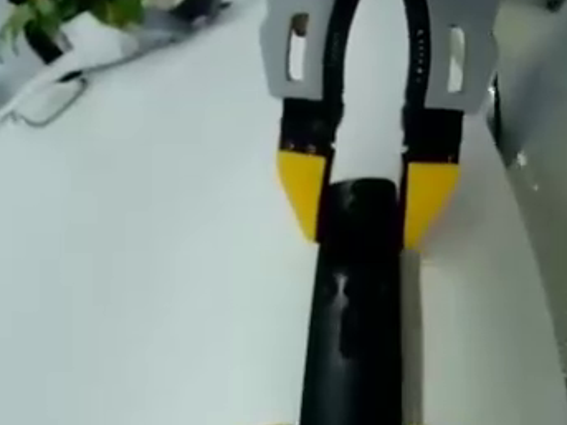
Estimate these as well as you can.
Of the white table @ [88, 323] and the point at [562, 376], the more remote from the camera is the white table @ [88, 323].
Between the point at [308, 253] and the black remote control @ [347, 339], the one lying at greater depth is the point at [308, 253].
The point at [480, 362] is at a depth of 13 cm.
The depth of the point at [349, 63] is 35 cm.
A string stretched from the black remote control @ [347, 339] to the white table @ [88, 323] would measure 17 cm.
